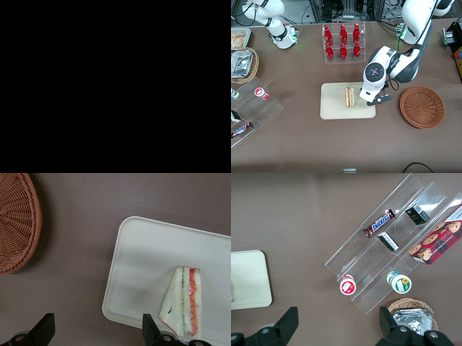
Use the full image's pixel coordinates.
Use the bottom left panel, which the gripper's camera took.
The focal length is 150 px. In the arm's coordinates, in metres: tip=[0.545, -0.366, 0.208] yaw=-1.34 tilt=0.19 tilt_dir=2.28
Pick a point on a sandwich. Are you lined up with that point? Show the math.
Sandwich: pixel (183, 302)
Going straight down, the gripper lands at: (119, 268)
Gap right in the picture ≈ 0.135 m
Gap up in the picture ≈ -0.051 m
Picture right, in the arm's axes = (cos(yaw), sin(yaw)) = (cos(-1.34), sin(-1.34)) = (0.229, -0.973)
Picture up, in the arm's axes = (-sin(yaw), cos(yaw)) = (0.973, 0.229)
Move = gap right × picture right + gap up × picture up = 0.135 × (0.229, -0.973) + (-0.051) × (0.973, 0.229) = (-0.019, -0.143) m
Goal = tip + move = (0.545, -0.366) + (-0.019, -0.143) = (0.526, -0.509) m
Length of the move = √((-0.019)² + (-0.143)²) = 0.144 m
Lined up (within 0.02 m)? 0.144 ≥ 0.02, so no
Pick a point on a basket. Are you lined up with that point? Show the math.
Basket: pixel (6, 223)
Going straight down, the gripper lands at: (119, 268)
Gap right in the picture ≈ -0.276 m
Gap up in the picture ≈ 0.108 m
Picture right, in the arm's axes = (cos(yaw), sin(yaw)) = (cos(-1.34), sin(-1.34)) = (0.229, -0.973)
Picture up, in the arm's axes = (-sin(yaw), cos(yaw)) = (0.973, 0.229)
Move = gap right × picture right + gap up × picture up = -0.276 × (0.229, -0.973) + 0.108 × (0.973, 0.229) = (0.042, 0.293) m
Goal = tip + move = (0.545, -0.366) + (0.042, 0.293) = (0.587, -0.073) m
Length of the move = √(0.042² + 0.293²) = 0.296 m
Lined up (within 0.02 m)? 0.296 ≥ 0.02, so no
